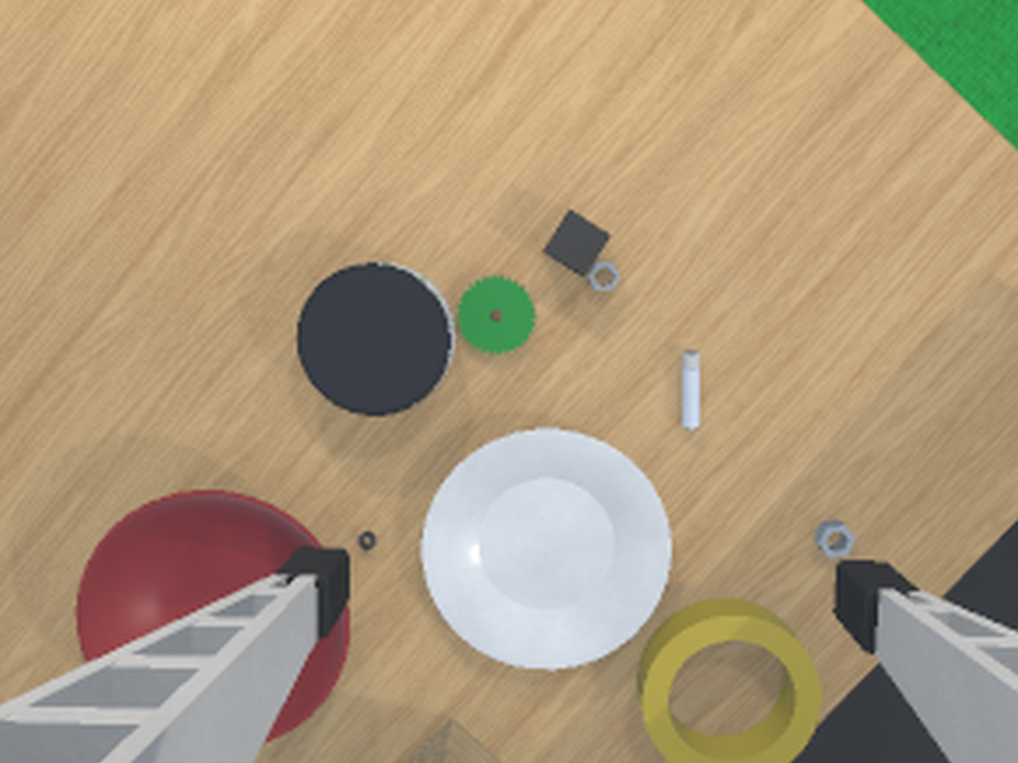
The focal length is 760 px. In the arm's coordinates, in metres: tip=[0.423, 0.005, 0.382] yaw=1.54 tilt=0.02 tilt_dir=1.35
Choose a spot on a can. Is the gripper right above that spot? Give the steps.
Can: pixel (376, 337)
Going straight down, the gripper lands at: (551, 368)
Error right in the picture ≈ -0.098 m
Error up in the picture ≈ 0.019 m
Picture right, in the arm's axes = (cos(yaw), sin(yaw)) = (cos(1.54), sin(1.54)) = (0.031, 1.000)
Picture up, in the arm's axes = (-sin(yaw), cos(yaw)) = (-1.000, 0.031)
Move = error right × picture right + error up × picture up = -0.098 × (0.031, 1.000) + 0.019 × (-1.000, 0.031) = (-0.022, -0.097) m
Target = tip + move = (0.423, 0.005) + (-0.022, -0.097) = (0.401, -0.092) m
Distance to move = √((-0.022)² + (-0.097)²) = 0.099 m
Lined up (within 0.02 m)? 0.099 ≥ 0.02, so no
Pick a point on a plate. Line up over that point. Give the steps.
Plate: pixel (547, 547)
Going straight down, the gripper lands at: (551, 368)
Error right in the picture ≈ -0.001 m
Error up in the picture ≈ -0.109 m
Picture right, in the arm's axes = (cos(yaw), sin(yaw)) = (cos(1.54), sin(1.54)) = (0.031, 1.000)
Picture up, in the arm's axes = (-sin(yaw), cos(yaw)) = (-1.000, 0.031)
Move = error right × picture right + error up × picture up = -0.001 × (0.031, 1.000) + (-0.109) × (-1.000, 0.031) = (0.109, -0.004) m
Target = tip + move = (0.423, 0.005) + (0.109, -0.004) = (0.532, 0.001) m
Distance to move = √(0.109² + (-0.004)²) = 0.109 m
Lined up before moving (within 0.02 m)? 0.109 ≥ 0.02, so no
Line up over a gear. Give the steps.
Gear: pixel (481, 320)
Going straight down, the gripper lands at: (551, 368)
Error right in the picture ≈ -0.043 m
Error up in the picture ≈ 0.028 m
Picture right, in the arm's axes = (cos(yaw), sin(yaw)) = (cos(1.54), sin(1.54)) = (0.031, 1.000)
Picture up, in the arm's axes = (-sin(yaw), cos(yaw)) = (-1.000, 0.031)
Move = error right × picture right + error up × picture up = -0.043 × (0.031, 1.000) + 0.028 × (-1.000, 0.031) = (-0.029, -0.042) m
Target = tip + move = (0.423, 0.005) + (-0.029, -0.042) = (0.394, -0.037) m
Distance to move = √((-0.029)² + (-0.042)²) = 0.051 m
Lined up before moving (within 0.02 m)? 0.051 ≥ 0.02, so no
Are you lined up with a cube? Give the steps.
Cube: pixel (575, 243)
Going straight down, the gripper lands at: (551, 368)
Error right in the picture ≈ 0.010 m
Error up in the picture ≈ 0.073 m
Picture right, in the arm's axes = (cos(yaw), sin(yaw)) = (cos(1.54), sin(1.54)) = (0.031, 1.000)
Picture up, in the arm's axes = (-sin(yaw), cos(yaw)) = (-1.000, 0.031)
Move = error right × picture right + error up × picture up = 0.010 × (0.031, 1.000) + 0.073 × (-1.000, 0.031) = (-0.073, 0.012) m
Target = tip + move = (0.423, 0.005) + (-0.073, 0.012) = (0.350, 0.017) m
Distance to move = √((-0.073)² + 0.012²) = 0.074 m
Lined up (within 0.02 m)? 0.074 ≥ 0.02, so no
